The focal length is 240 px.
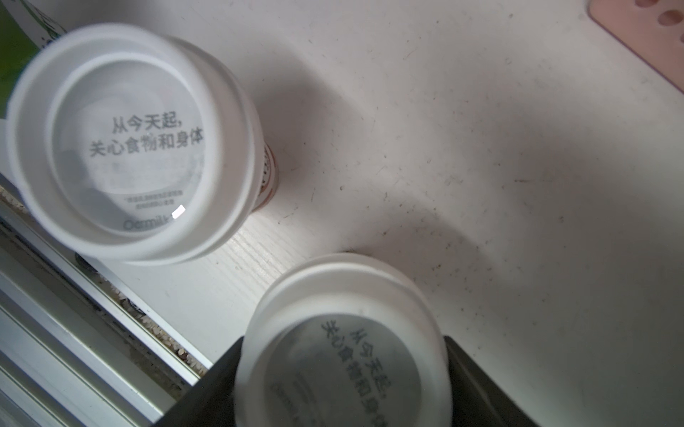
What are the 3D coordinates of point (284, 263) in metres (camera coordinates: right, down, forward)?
(-0.035, 0.029, 0.146)

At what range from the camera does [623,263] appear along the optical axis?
144mm

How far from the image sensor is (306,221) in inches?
5.69

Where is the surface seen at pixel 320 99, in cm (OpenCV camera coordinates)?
(-1.3, -6.2, 14.2)

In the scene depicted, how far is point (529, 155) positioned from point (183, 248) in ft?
0.589

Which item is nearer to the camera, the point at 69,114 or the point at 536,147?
the point at 69,114

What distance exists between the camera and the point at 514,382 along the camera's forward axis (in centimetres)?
14.7

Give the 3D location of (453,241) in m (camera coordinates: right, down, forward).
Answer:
(0.067, 0.016, 0.144)

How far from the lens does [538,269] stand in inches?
5.69

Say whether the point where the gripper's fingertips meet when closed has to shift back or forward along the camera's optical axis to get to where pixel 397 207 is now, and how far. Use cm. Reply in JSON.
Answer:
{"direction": "forward", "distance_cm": 4.9}

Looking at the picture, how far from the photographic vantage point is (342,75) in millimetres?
141

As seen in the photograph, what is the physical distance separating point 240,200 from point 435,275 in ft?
0.390

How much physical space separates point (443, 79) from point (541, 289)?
13.2 centimetres

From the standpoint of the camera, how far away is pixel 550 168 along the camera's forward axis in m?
0.143

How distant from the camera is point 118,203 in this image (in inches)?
3.08

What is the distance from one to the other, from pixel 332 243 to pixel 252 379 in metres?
0.081

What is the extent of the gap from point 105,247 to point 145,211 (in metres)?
0.015

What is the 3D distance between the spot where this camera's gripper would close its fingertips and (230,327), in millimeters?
88

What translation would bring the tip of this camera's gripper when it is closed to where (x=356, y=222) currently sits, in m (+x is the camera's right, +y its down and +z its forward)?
(0.008, -0.045, 0.049)

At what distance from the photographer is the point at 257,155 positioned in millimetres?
79

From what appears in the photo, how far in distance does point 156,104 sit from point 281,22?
0.097 meters

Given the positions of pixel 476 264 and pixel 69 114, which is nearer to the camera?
pixel 69 114

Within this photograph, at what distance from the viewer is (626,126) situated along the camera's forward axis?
141 millimetres

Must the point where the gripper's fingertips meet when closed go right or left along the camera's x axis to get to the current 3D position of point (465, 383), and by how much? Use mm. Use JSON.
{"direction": "right", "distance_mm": 36}

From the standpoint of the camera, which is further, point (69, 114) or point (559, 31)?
point (559, 31)
